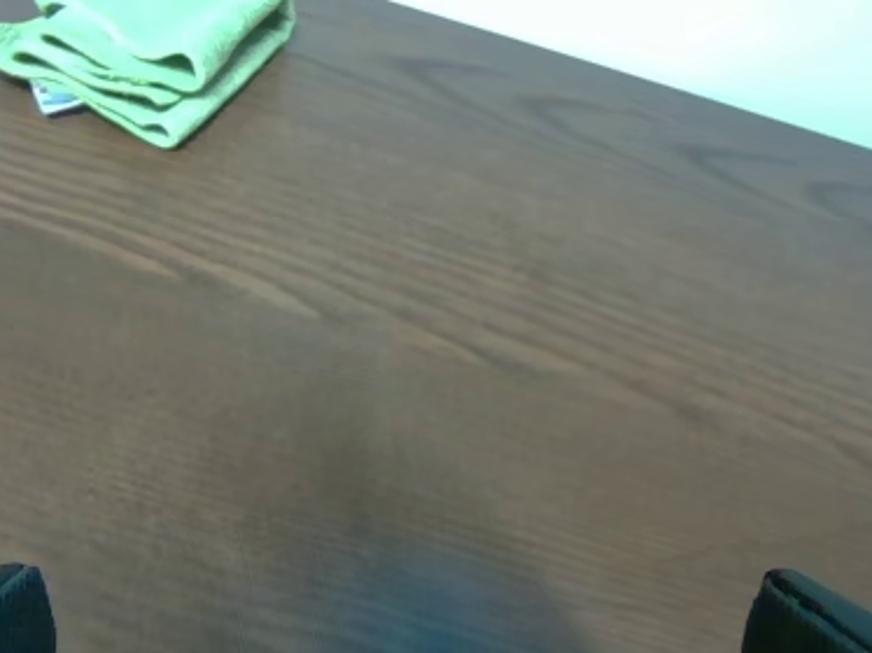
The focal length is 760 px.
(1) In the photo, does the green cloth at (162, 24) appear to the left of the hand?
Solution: Yep
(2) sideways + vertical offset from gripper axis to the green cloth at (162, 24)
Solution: Left by 4.7 inches, up by 1.9 inches
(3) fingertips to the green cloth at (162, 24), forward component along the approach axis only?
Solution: Approximately 13.8 inches
